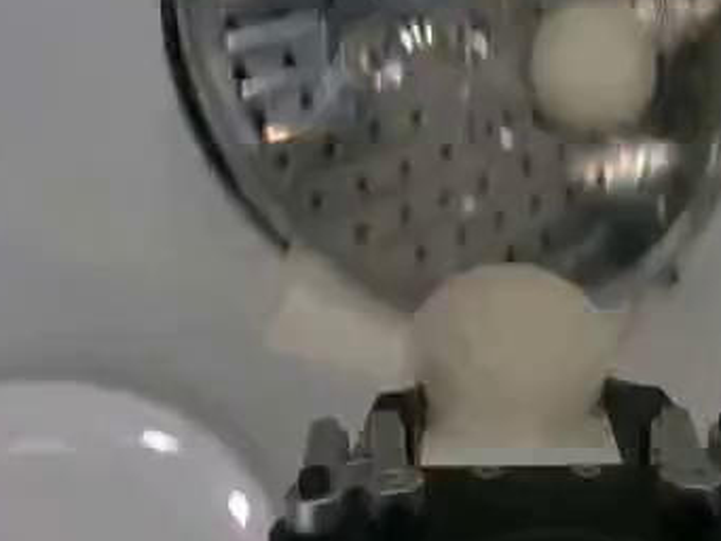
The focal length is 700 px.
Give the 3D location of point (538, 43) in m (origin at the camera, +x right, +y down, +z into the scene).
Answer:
(0.098, -0.126, 0.372)

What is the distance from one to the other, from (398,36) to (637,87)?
0.424ft

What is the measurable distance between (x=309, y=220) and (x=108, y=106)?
0.615 ft

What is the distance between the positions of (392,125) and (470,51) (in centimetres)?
6.0

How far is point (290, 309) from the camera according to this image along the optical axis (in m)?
0.351

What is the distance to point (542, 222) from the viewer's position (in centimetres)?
38.8

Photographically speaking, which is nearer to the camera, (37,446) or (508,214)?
(508,214)

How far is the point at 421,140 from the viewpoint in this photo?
364mm

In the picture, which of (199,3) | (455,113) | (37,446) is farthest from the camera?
(37,446)

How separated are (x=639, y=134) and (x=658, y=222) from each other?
64 mm

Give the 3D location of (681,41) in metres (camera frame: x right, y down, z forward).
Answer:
(0.182, -0.130, 0.368)

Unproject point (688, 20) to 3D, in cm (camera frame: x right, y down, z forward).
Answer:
(18.4, -14.2, 36.4)

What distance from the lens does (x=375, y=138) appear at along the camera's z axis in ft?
1.171

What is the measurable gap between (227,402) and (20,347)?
0.414 ft

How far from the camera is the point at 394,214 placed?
36.5 cm

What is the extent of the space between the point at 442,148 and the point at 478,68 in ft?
0.158

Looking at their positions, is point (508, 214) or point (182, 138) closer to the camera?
point (508, 214)

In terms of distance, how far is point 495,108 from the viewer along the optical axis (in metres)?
0.373

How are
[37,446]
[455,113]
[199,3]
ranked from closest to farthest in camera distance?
1. [199,3]
2. [455,113]
3. [37,446]

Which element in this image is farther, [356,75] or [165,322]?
[165,322]

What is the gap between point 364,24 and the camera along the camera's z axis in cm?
34.7

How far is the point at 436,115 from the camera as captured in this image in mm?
364

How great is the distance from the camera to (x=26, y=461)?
46.0 cm
